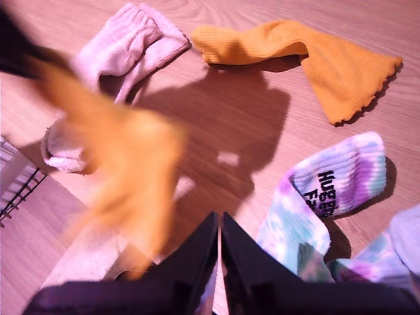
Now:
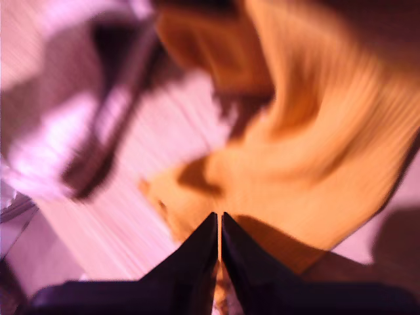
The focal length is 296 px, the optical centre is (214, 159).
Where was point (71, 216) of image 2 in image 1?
[81, 181]
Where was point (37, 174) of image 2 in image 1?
[68, 154]
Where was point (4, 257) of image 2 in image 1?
out of view
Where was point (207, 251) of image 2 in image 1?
on the gripper
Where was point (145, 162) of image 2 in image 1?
hidden
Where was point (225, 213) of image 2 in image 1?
on the gripper
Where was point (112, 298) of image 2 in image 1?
on the gripper
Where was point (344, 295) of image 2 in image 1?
on the gripper
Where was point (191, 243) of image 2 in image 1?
on the gripper
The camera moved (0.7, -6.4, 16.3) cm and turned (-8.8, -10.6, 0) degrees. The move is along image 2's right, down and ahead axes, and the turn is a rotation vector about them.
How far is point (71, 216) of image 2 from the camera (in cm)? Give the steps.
Match in image 1: (81, 181)
Lens distortion: small
With the camera's turn undone = (81, 181) rotated by (8.8, 10.6, 0) degrees = (142, 135)
Parallax in y = 135 - 216 = -81 px
Pixels from centre = 135 - 159 = -24 px
Depth = (focal length · move down - pixels from centre · move ahead) / parallax = (296 · (-6.4) - (-24) · 16.3) / (-81) = (-1894.4 - (-391.2)) / (-81) = -1503.2 / (-81) = 18.6 cm
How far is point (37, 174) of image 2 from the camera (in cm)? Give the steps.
Match in image 1: (68, 154)
Lens distortion: small
With the camera's turn undone = (68, 154) rotated by (8.8, 10.6, 0) degrees = (130, 110)
Parallax in x = 130 - 37 = 93 px
Pixels from centre = 130 - 214 = -84 px
Depth = (focal length · move right - pixels from centre · move ahead) / parallax = (296 · 0.7 - (-84) · 16.3) / 93 = (207.2 - (-1369.2)) / 93 = 1576.4 / 93 = 17.0 cm
